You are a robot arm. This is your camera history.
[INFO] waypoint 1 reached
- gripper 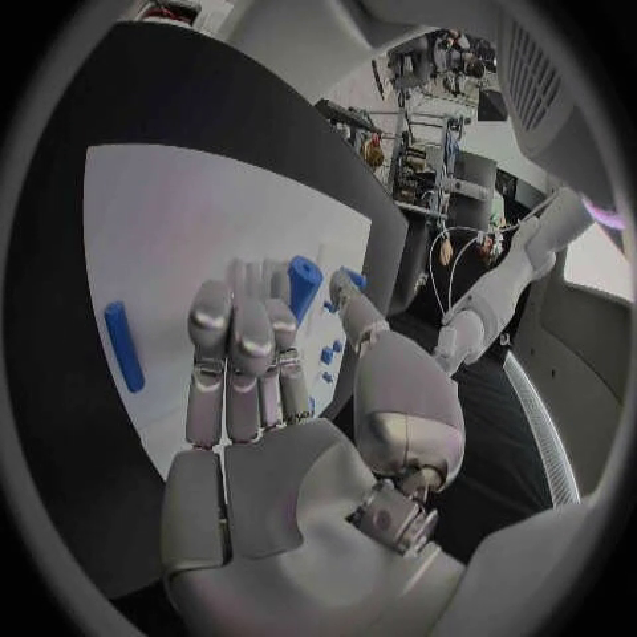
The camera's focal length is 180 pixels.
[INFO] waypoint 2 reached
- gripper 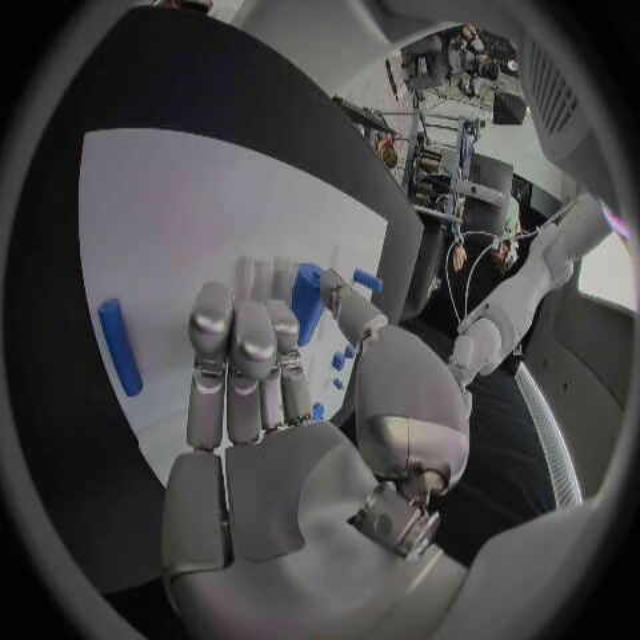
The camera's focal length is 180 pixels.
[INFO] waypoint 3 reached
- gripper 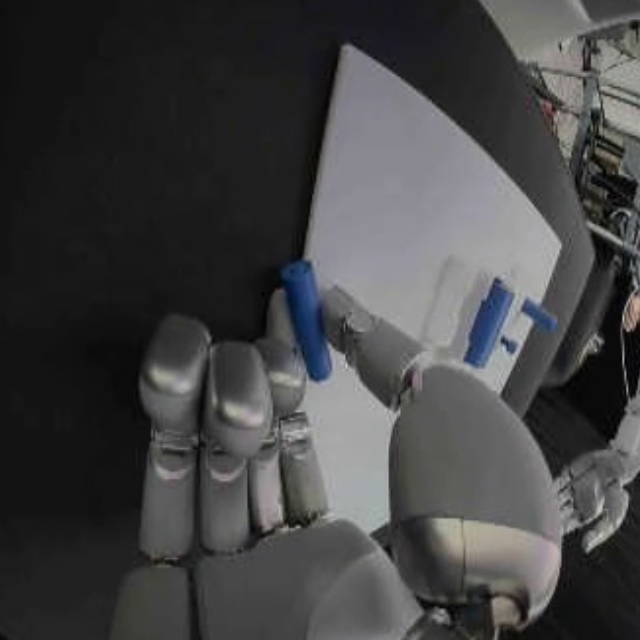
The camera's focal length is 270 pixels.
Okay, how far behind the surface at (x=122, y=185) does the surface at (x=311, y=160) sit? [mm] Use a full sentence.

The surface at (x=311, y=160) sits deeper in the scene than the surface at (x=122, y=185), by 31 mm.

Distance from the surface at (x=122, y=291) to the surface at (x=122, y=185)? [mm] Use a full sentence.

The distance of the surface at (x=122, y=185) from the surface at (x=122, y=291) is about 35 mm.

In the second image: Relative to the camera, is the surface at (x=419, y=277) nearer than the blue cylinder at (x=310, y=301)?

No.

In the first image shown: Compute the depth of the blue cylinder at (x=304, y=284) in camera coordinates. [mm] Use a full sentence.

From the look of it, the blue cylinder at (x=304, y=284) is 160 mm from the camera.

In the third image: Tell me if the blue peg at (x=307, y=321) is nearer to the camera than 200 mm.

Yes.

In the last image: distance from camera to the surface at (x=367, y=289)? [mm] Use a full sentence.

The range from the camera to the surface at (x=367, y=289) is 149 mm.

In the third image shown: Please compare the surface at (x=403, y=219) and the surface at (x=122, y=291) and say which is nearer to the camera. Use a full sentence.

Between the surface at (x=403, y=219) and the surface at (x=122, y=291), the one more in the foreground is the surface at (x=122, y=291).

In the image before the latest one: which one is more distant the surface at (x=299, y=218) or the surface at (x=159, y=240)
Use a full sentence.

As for the surface at (x=299, y=218) and the surface at (x=159, y=240), the farther away is the surface at (x=299, y=218).

